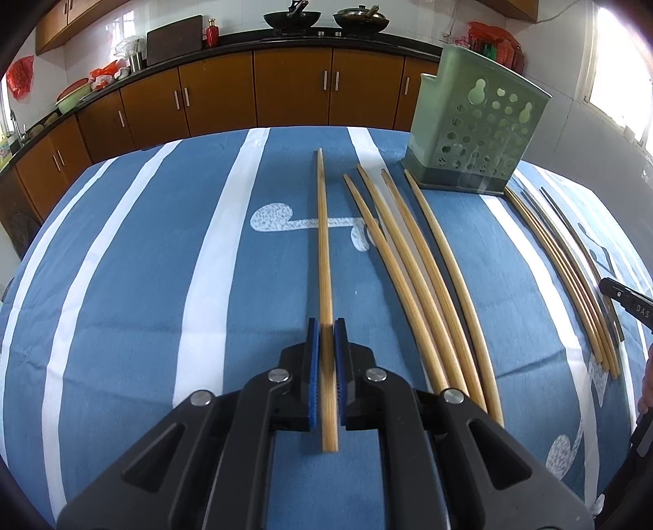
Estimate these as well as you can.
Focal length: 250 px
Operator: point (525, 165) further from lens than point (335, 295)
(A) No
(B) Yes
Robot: (B)
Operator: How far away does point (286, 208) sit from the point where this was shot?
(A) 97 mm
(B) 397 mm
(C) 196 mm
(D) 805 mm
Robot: (C)
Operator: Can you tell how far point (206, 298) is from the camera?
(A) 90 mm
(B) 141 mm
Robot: (B)
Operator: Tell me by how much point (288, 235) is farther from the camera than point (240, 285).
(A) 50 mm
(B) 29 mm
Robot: (B)
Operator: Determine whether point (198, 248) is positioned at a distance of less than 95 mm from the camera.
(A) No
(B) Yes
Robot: (A)
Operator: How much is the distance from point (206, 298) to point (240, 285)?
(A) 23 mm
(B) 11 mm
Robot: (A)
